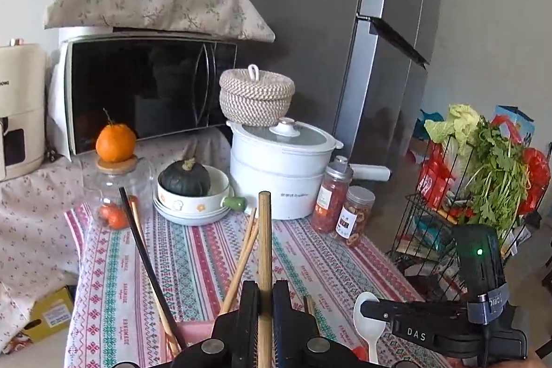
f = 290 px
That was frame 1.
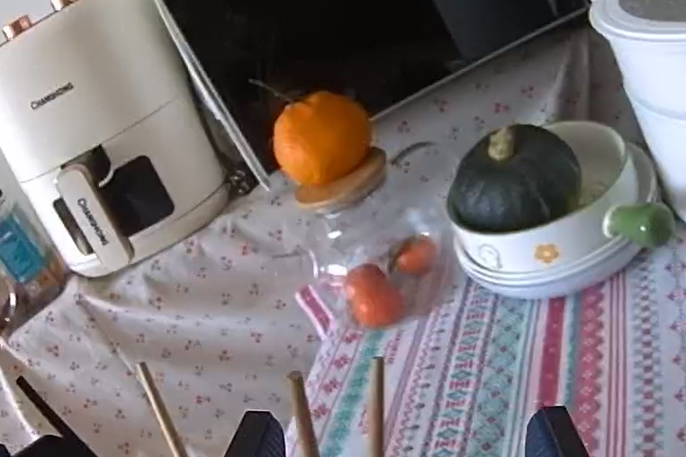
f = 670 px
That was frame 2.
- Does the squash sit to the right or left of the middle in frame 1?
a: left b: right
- a
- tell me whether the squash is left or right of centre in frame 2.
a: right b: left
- a
